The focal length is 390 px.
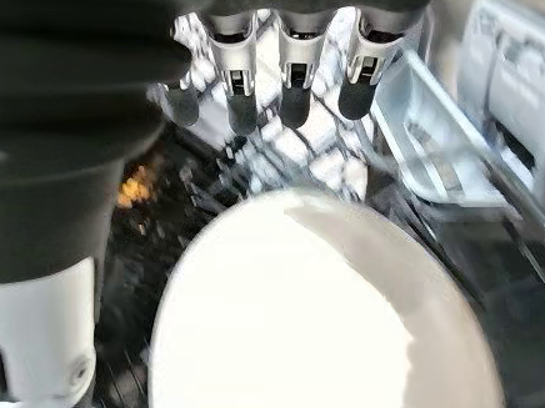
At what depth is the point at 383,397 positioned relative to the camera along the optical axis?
0.159 metres

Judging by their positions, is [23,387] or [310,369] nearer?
[23,387]

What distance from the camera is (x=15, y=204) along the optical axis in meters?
0.058

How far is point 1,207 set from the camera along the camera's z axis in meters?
0.058

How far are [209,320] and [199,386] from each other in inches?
1.44

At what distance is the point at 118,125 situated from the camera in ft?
0.197

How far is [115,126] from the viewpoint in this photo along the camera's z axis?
2.34 inches

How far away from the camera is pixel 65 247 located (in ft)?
0.236

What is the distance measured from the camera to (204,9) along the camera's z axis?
0.076 m

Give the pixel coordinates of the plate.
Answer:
(328,364)

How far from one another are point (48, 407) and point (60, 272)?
0.186 ft

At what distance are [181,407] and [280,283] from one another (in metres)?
0.092

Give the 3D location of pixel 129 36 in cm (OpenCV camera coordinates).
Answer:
(-2.0, -2.3, 5.4)

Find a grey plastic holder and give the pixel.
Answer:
(526, 115)

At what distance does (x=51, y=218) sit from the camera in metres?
0.065

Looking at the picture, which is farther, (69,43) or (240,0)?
(240,0)

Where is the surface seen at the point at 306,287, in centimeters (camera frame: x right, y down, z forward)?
(1.7, 4.1, 19.2)

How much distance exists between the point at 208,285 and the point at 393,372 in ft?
0.356

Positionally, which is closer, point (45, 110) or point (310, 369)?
point (45, 110)
